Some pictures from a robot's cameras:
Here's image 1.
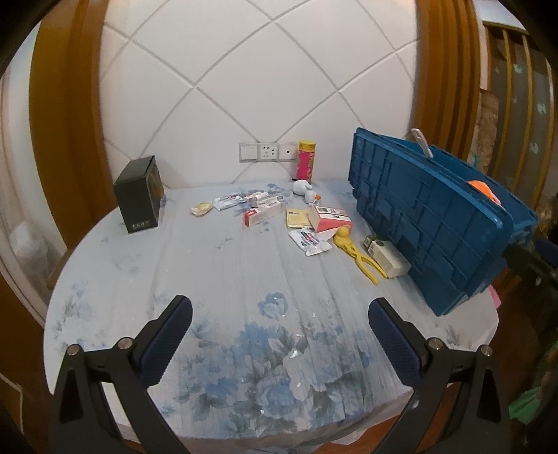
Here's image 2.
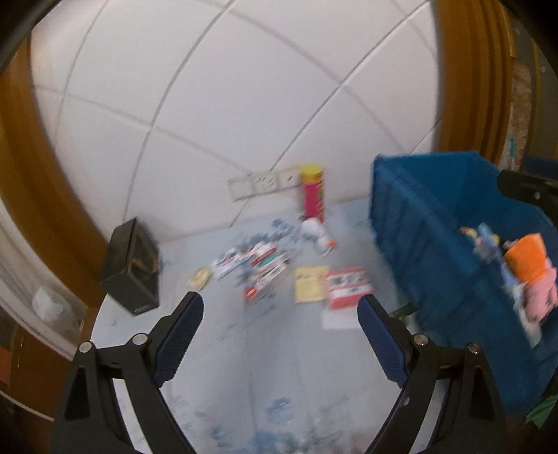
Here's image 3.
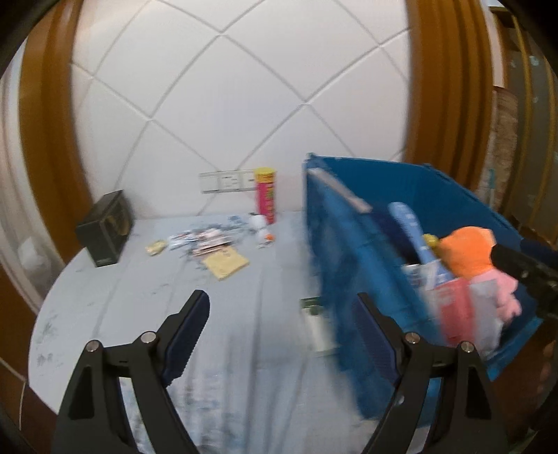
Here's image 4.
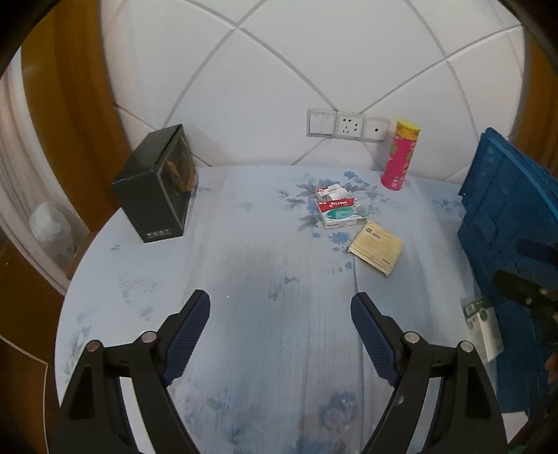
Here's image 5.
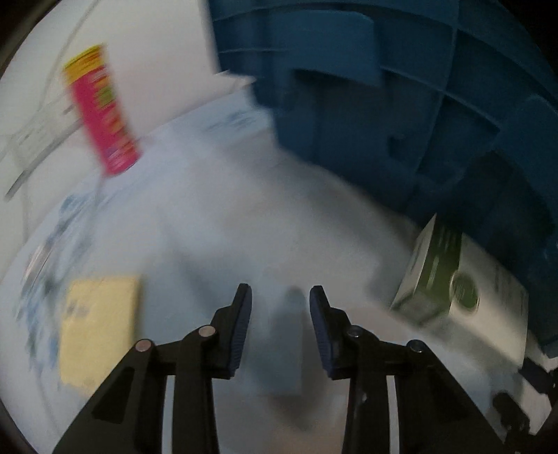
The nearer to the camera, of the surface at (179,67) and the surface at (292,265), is the surface at (292,265).
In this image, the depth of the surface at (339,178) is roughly 201 millimeters.
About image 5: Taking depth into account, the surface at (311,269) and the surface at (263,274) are 34 millimeters apart.
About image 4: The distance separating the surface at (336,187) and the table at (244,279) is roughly 326 millimeters.
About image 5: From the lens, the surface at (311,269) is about 151 millimeters away.
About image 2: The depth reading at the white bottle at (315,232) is 634 millimeters.
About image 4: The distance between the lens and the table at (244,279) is 383 millimeters.
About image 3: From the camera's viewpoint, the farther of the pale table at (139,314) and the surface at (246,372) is the pale table at (139,314).
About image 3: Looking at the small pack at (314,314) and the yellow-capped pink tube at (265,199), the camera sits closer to the small pack.
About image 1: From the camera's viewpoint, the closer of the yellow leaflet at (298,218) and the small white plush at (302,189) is the yellow leaflet.
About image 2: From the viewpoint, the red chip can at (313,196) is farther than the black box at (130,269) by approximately 151 millimeters.
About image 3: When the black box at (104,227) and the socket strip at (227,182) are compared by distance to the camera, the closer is the black box.
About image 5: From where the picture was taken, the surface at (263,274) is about 151 millimeters away.
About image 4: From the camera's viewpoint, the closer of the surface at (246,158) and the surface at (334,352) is the surface at (334,352).
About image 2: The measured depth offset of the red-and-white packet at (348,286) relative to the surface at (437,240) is 211 millimeters.
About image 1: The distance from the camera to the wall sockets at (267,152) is 856 millimeters.
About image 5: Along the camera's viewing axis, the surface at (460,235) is 117 millimeters out.
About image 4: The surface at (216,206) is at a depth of 518 millimeters.
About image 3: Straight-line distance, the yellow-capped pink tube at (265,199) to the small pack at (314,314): 435 millimeters.
